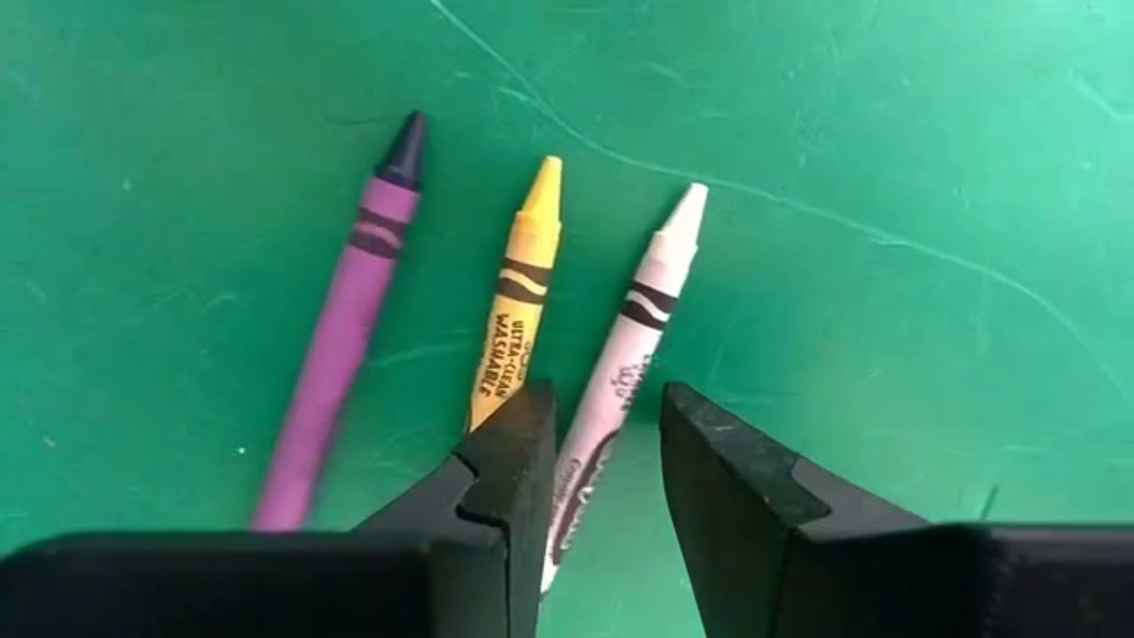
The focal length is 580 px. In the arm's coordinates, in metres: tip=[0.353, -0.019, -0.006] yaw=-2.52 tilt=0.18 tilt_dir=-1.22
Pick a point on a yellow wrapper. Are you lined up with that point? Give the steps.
Yellow wrapper: pixel (509, 337)
Where the gripper would land: (619, 413)
Gap right in the image ≈ -0.021 m
Gap up in the image ≈ 0.016 m
Image right, in the arm's axes = (cos(yaw), sin(yaw)) = (cos(-2.52), sin(-2.52)) = (-0.813, -0.582)
Image up, in the arm's axes = (-sin(yaw), cos(yaw)) = (0.582, -0.813)
Move = gap right × image right + gap up × image up = -0.021 × (-0.813, -0.582) + 0.016 × (0.582, -0.813) = (0.026, -0.001) m
Target = tip + move = (0.353, -0.019) + (0.026, -0.001) = (0.379, -0.020) m
Length of the move = √(0.026² + (-0.001)²) = 0.026 m
Lined up (within 0.02 m)? 0.026 ≥ 0.02, so no
